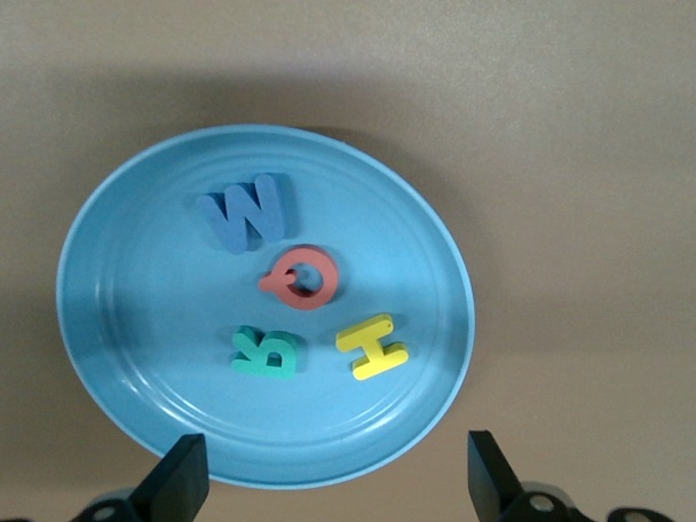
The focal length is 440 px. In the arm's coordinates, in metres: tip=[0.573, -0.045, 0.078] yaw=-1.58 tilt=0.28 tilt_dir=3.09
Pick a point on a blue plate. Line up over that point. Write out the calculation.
Blue plate: at (155, 298)
Going straight down, the gripper lands at: (346, 339)
Offset right in the image ≈ -0.097 m
Offset up in the image ≈ 0.022 m
Image right, in the arm's axes = (cos(yaw), sin(yaw)) = (cos(-1.58), sin(-1.58)) = (-0.009, -1.000)
Image up, in the arm's axes = (-sin(yaw), cos(yaw)) = (1.000, -0.009)
Move = offset right · image right + offset up · image up = -0.097 · (-0.009, -1.000) + 0.022 · (1.000, -0.009) = (0.023, 0.097) m
New position = tip + move = (0.573, -0.045) + (0.023, 0.097) = (0.596, 0.052) m
Length of the move = √(0.023² + 0.097²) = 0.100 m
Lined up before the move (within 0.02 m)? 0.100 ≥ 0.02, so no
